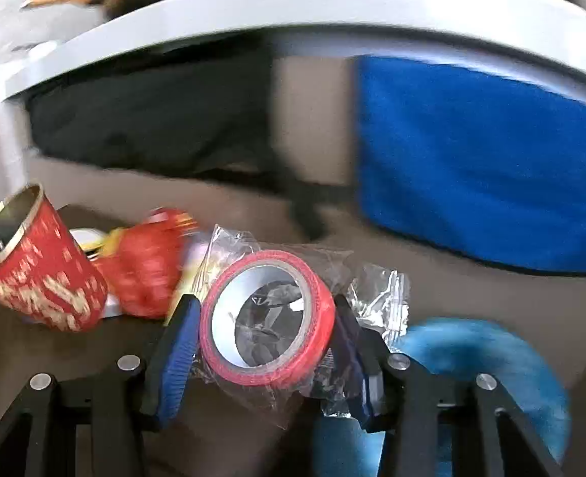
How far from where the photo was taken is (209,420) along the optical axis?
216 millimetres

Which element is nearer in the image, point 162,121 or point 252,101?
point 252,101

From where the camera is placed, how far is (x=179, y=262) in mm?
303

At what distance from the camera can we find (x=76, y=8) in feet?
1.997

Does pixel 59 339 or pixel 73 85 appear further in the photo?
pixel 73 85

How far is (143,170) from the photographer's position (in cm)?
41.6

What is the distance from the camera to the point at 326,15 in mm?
211

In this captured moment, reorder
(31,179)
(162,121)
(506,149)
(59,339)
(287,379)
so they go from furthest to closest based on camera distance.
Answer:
(31,179) → (162,121) → (59,339) → (506,149) → (287,379)

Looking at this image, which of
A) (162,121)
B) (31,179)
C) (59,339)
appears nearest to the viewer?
(59,339)

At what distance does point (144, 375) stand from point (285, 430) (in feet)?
0.690

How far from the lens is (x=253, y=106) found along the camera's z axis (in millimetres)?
294

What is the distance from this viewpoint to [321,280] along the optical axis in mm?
130

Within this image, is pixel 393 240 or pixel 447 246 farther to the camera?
pixel 393 240

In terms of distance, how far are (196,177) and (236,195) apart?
0.222ft

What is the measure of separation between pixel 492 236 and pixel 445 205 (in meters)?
0.059

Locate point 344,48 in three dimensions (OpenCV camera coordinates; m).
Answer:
(0.053, -0.177, 0.254)

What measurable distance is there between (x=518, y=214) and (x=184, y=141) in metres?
0.376

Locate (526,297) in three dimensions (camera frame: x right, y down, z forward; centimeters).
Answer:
(26.2, 6.9, 27.2)

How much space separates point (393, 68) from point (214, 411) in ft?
1.055

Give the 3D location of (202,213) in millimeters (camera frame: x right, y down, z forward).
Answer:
(-122, -34, 410)

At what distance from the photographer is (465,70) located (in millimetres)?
203

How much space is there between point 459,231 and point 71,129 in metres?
0.610

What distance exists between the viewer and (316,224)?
0.994ft
